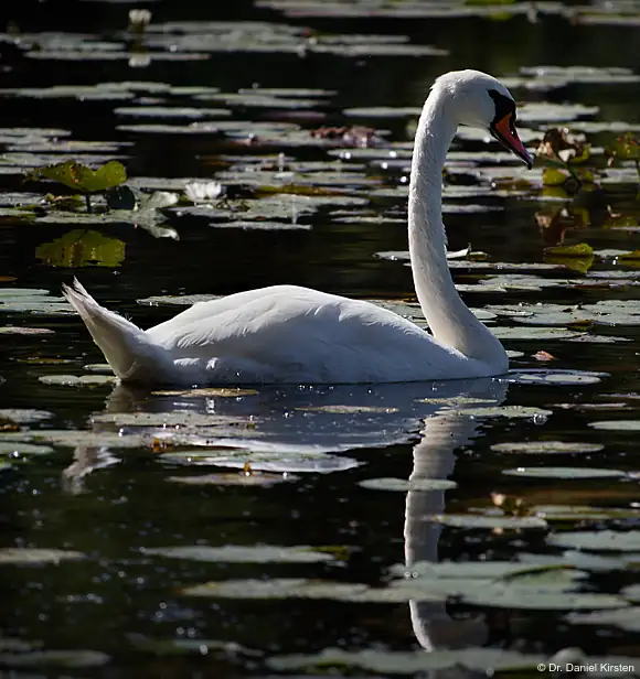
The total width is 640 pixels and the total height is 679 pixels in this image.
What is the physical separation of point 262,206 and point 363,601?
15431 millimetres

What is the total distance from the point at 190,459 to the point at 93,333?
2168 millimetres

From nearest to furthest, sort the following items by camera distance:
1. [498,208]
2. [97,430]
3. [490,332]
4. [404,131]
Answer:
[97,430]
[490,332]
[498,208]
[404,131]

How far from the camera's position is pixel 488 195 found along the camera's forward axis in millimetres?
27922

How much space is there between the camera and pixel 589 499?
11.8 meters

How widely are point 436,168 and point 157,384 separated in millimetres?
2065

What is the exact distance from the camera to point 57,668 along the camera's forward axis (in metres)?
8.62

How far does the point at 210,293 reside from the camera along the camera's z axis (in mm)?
19172

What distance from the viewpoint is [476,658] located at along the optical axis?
8867 millimetres

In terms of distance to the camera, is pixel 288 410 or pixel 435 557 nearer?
pixel 435 557

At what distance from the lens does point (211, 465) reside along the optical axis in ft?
40.6

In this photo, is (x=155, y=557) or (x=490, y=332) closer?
(x=155, y=557)

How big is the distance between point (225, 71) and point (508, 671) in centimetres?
3462

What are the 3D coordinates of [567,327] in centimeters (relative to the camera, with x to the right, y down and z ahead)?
(116, -5, 1761)

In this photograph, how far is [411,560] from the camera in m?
10.4

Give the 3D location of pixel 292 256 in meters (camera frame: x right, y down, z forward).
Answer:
(-0.16, -0.49, 21.95)

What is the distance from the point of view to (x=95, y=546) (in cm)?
1050

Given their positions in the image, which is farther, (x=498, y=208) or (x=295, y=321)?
(x=498, y=208)

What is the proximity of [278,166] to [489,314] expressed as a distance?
10.6 m

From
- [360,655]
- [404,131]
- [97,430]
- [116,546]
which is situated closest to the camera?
[360,655]

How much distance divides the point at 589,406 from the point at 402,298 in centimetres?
456

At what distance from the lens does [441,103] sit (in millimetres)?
16469

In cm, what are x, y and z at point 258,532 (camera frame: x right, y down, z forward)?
(-18, 56, 1081)
